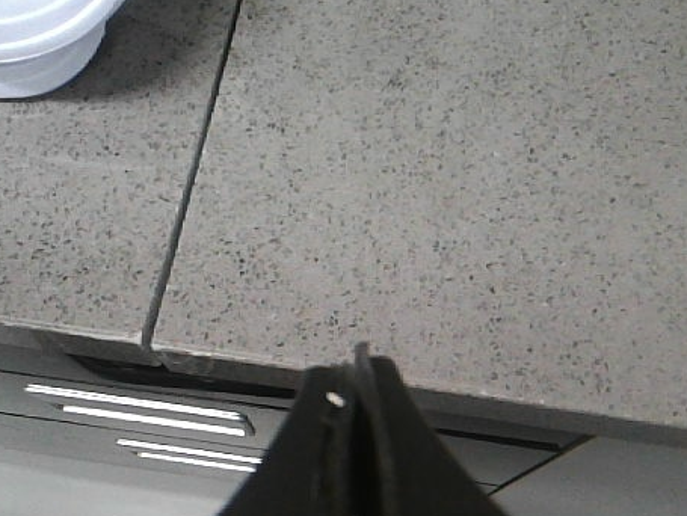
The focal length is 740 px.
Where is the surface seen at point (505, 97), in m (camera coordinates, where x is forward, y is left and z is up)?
(0.350, -0.077, 0.076)

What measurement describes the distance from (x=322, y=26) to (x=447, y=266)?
5.49 inches

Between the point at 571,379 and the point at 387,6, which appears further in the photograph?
the point at 387,6

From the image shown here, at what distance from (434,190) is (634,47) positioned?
5.10 inches

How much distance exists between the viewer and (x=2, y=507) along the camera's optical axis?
1.07 meters

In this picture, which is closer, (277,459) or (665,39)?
(277,459)

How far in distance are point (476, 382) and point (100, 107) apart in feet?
0.69

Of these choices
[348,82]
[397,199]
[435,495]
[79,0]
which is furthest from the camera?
[348,82]

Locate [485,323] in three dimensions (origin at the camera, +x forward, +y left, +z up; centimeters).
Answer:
(30.7, -5.8, -2.7)

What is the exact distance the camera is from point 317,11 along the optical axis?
0.37m

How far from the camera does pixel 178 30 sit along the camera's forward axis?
0.36 metres

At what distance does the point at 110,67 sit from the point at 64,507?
0.89 metres

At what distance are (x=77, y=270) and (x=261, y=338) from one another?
84mm

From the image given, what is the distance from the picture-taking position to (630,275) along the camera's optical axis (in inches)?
12.42

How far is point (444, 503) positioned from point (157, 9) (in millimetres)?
344

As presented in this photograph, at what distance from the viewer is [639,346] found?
0.30m

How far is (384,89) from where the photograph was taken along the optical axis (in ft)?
1.15

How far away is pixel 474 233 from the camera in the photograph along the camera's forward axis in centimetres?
32.3

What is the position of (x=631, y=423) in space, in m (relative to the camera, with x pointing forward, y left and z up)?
(0.297, -0.113, -0.064)

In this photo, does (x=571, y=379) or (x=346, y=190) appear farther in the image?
(x=346, y=190)

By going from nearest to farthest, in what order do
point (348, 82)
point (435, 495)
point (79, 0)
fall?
point (435, 495) < point (79, 0) < point (348, 82)

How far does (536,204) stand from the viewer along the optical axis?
0.33m

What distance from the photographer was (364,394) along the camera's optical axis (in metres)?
0.10
